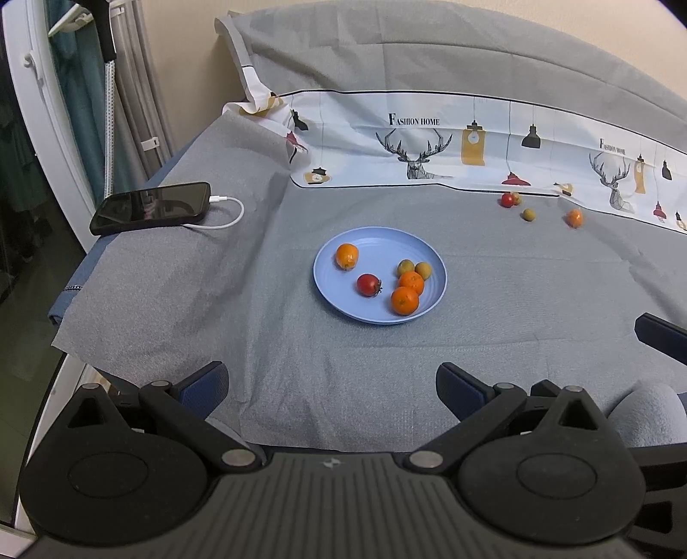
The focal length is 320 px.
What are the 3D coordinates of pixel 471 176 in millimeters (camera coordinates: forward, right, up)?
(669, 321, 259)

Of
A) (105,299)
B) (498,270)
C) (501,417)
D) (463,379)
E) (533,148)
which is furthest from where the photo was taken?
(533,148)

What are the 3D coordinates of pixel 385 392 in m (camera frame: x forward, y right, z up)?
(0.352, 0.059, -0.121)

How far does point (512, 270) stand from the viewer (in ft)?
1.557

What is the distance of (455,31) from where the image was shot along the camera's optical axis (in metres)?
0.514

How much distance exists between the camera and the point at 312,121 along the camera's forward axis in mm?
658

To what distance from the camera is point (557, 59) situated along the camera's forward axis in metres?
0.491

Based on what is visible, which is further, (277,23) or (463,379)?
(277,23)

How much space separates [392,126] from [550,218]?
1.356 feet

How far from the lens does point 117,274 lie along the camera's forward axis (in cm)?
27.2

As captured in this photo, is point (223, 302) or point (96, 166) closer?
point (223, 302)

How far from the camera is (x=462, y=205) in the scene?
1.959 feet

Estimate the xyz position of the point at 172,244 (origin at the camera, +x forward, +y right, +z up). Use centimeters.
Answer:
(31.8, -17.8, 4.8)

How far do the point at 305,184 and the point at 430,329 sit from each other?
0.426 m

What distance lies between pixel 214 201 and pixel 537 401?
14.77 inches

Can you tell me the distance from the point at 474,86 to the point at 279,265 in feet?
1.983

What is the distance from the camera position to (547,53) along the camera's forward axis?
489mm

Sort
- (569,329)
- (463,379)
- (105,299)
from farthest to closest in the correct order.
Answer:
(569,329) → (105,299) → (463,379)

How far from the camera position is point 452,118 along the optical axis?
643 mm

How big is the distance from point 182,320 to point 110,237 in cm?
15.3

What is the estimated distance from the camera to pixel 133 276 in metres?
0.277

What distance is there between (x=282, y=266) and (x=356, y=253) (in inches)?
4.59

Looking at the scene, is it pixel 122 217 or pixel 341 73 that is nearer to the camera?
pixel 122 217
